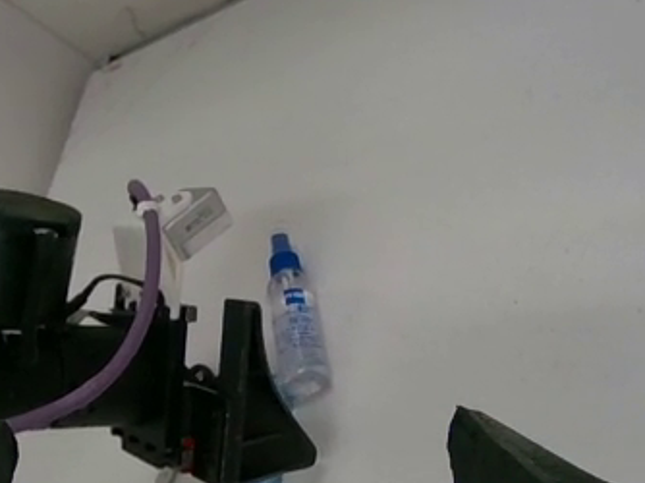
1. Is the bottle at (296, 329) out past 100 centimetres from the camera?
No
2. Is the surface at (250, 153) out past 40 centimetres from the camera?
Yes
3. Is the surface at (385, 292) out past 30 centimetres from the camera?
Yes
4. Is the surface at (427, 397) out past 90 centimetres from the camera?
No
